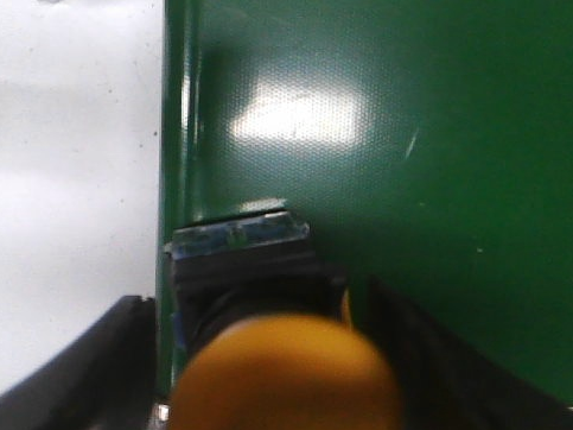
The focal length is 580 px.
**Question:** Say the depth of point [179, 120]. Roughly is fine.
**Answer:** Roughly 16 cm

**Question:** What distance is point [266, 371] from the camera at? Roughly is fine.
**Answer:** Roughly 9 cm

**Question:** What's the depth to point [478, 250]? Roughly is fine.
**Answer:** Roughly 17 cm

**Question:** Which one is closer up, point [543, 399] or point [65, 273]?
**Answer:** Point [543, 399]

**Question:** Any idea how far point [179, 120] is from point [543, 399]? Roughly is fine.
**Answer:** Roughly 11 cm

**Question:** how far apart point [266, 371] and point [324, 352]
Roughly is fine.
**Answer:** Roughly 1 cm

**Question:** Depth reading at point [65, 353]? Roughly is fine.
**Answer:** Roughly 10 cm

